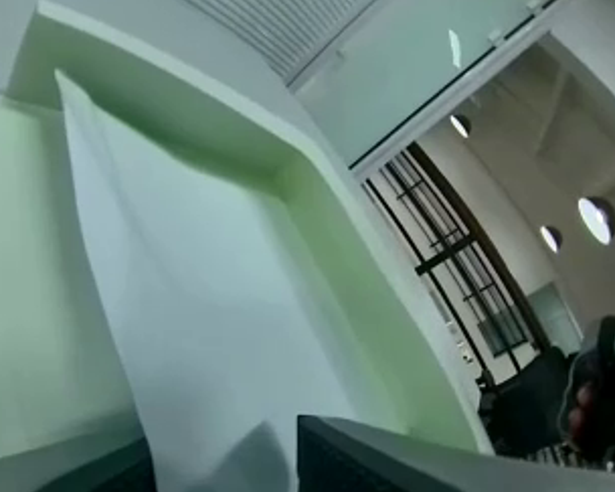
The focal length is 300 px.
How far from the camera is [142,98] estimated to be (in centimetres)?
15.2

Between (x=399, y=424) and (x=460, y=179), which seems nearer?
(x=399, y=424)

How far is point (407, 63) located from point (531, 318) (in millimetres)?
1596

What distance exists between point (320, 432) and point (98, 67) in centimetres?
18.9

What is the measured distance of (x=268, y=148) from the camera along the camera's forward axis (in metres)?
0.221

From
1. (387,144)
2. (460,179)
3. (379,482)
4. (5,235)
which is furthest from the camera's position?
(460,179)

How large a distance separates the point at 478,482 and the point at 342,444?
34mm

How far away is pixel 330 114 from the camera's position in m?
1.470

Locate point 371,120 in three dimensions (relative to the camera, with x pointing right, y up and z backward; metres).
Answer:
(0.359, 0.689, -1.640)

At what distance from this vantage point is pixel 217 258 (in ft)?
0.520

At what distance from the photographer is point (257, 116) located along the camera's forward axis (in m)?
0.206

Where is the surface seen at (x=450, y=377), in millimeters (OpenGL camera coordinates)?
(90, -79, -173)

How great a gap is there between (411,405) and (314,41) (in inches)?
44.54

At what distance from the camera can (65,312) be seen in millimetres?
90

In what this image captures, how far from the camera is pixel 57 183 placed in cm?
11.5

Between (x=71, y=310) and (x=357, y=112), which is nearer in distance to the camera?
(x=71, y=310)

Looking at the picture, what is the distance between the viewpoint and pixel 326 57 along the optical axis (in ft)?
3.446
